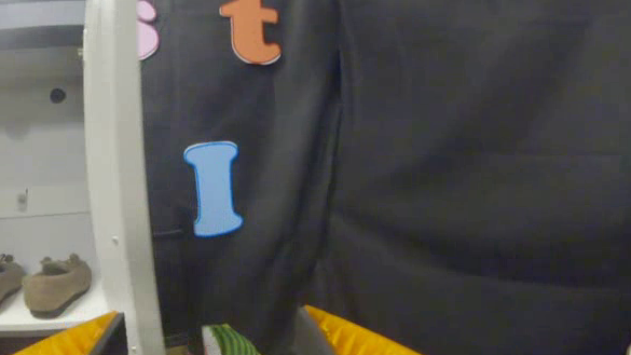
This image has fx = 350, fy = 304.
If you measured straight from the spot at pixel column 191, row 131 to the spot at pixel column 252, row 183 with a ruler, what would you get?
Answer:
Roughly 0.24 meters.
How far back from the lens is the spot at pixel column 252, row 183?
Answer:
I'd estimate 0.96 meters.
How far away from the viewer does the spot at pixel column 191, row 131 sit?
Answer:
It's 0.87 meters away.
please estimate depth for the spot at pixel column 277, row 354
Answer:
The camera is 1.09 meters from the spot at pixel column 277, row 354.
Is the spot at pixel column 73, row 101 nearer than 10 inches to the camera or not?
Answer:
No
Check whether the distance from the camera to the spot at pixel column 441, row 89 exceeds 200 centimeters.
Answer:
No
